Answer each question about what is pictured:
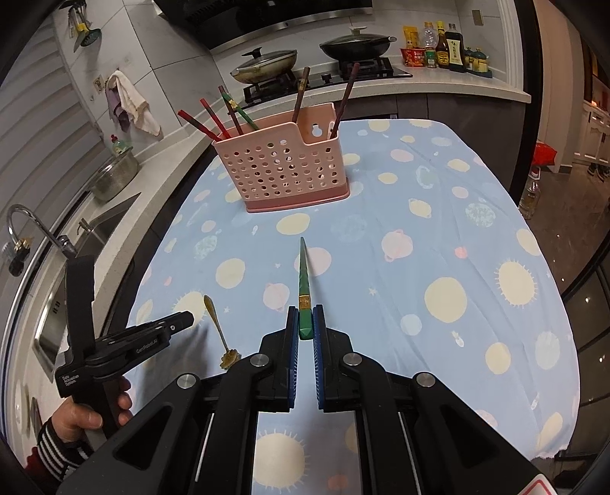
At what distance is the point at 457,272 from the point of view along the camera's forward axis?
238mm

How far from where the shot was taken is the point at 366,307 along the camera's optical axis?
0.808ft

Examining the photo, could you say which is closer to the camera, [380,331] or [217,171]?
[380,331]

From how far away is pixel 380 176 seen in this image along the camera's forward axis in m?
0.376

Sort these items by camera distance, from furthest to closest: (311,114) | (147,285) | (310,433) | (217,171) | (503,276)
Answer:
(217,171) → (147,285) → (311,114) → (503,276) → (310,433)

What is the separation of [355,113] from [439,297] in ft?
2.400

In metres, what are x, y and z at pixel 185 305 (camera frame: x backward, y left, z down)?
(-0.314, 0.179, 0.074)

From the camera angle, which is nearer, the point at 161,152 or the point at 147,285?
the point at 147,285

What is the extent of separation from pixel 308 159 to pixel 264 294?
0.642ft

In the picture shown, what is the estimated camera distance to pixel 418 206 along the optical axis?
1.032 ft

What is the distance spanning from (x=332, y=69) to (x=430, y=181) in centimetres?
107.4

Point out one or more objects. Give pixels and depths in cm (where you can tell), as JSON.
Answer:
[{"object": "green chopstick", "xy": [303, 281]}, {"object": "pink holder", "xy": [284, 171], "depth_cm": 33.5}]

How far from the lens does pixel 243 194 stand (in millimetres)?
385

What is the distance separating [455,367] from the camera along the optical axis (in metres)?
0.177

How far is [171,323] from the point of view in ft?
0.695

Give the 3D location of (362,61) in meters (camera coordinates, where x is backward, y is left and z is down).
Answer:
(-0.751, -0.246, -0.850)

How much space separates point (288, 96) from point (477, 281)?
0.851m

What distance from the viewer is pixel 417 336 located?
0.691ft
